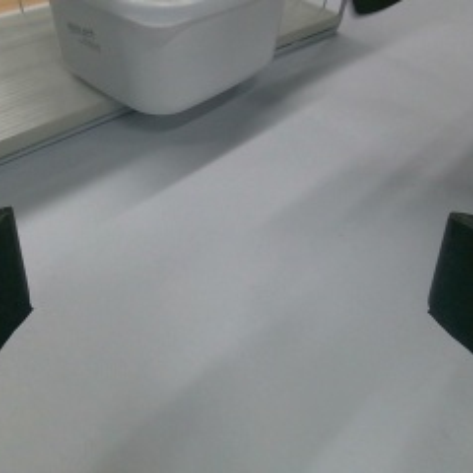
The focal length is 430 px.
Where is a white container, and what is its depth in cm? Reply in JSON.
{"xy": [160, 52], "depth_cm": 20.8}
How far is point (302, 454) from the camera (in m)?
0.14
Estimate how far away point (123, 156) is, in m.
0.24
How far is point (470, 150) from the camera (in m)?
0.26
